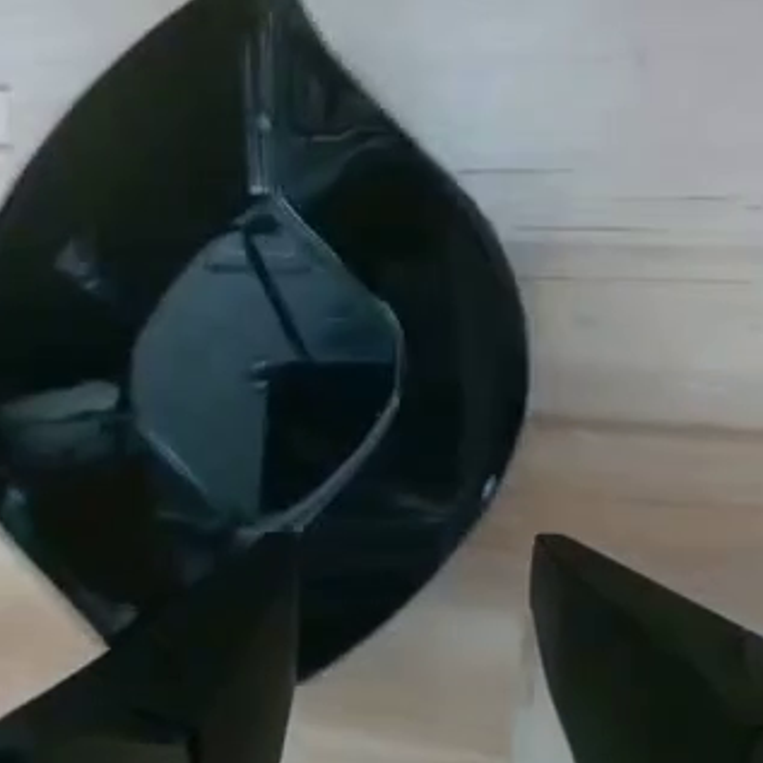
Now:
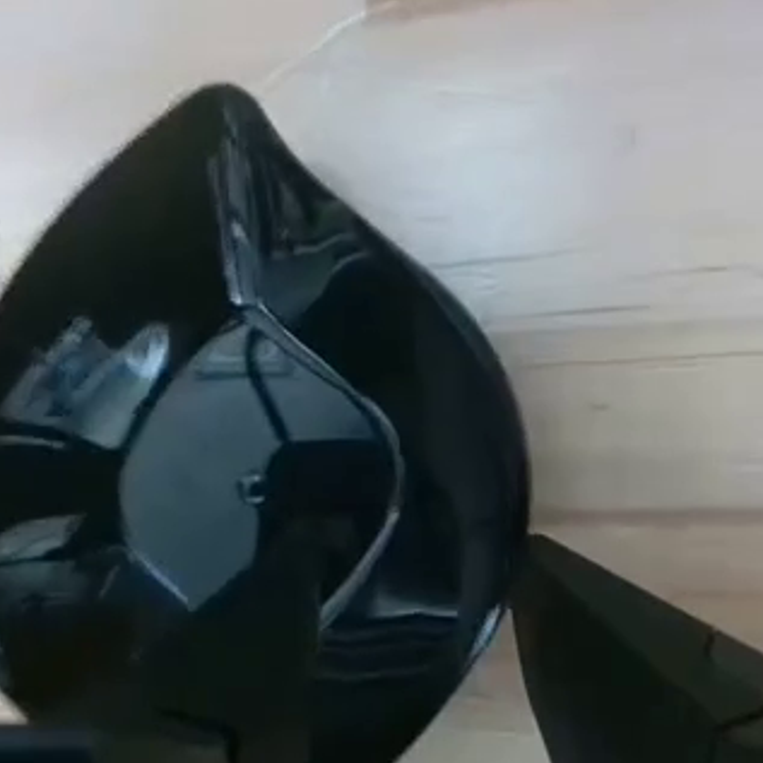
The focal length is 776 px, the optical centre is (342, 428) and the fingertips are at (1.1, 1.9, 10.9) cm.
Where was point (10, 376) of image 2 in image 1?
[31, 247]
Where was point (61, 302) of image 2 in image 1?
[83, 176]
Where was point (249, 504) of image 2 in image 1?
[255, 388]
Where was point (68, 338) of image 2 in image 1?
[88, 213]
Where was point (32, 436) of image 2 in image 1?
[48, 306]
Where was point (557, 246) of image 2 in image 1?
[558, 162]
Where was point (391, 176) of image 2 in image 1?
[407, 76]
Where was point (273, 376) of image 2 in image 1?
[288, 268]
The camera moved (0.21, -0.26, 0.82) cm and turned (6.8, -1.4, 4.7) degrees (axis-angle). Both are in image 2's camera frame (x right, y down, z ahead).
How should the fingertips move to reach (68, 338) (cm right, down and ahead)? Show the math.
Same point in image 1: (88, 213)
Lens distortion: small
With the camera's turn undone = (88, 213) rotated by (-6.8, 1.4, -4.7) degrees = (102, 330)
Parallax in x = 102 − 68 = 34 px
Pixels from centre = 102 − 342 = -240 px
Depth = (focal length × move right − pixels from centre × move ahead) / parallax = (776 × 0.21 − (-240) × 0.82) / 34 = (162.96 − (-196.8)) / 34 = 359.76 / 34 = 10.6 cm
Right of the camera = (x − centre x) × depth / focal length = (68 − 342) × 10.6 / 776 = -3.7 cm
Down from the camera = (y − centre y) × depth / focal length = (338 − 428) × 10.6 / 776 = -1.2 cm
From the fingertips = (right, down, depth) − fingertips = (-3.7, -1.2, 10.6) − (1.1, 1.9, 10.9) = (-4.8, -3.1, -0.3) cm
Would the fingertips close on that exact spot? no
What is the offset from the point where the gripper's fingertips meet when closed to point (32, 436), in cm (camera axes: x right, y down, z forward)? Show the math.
Same point in image 1: (48, 306)
Lens distortion: small
With the camera's turn undone = (48, 306) rotated by (-6.8, 1.4, -4.7) degrees = (67, 423)
Parallax in x = 67 − 32 = 35 px
Pixels from centre = 67 − 342 = -275 px
Depth = (focal length × move right − pixels from centre × move ahead) / parallax = (776 × 0.21 − (-275) × 0.82) / 35 = (162.96 − (-225.5)) / 35 = 388.46 / 35 = 11.1 cm
Right of the camera = (x − centre x) × depth / focal length = (32 − 342) × 11.1 / 776 = -4.4 cm
Down from the camera = (y − centre y) × depth / focal length = (436 − 428) × 11.1 / 776 = 0.1 cm
From the fingertips = (right, down, depth) − fingertips = (-4.4, 0.1, 11.1) − (1.1, 1.9, 10.9) = (-5.5, -1.8, 0.2) cm
Would the fingertips close on that exact spot? no
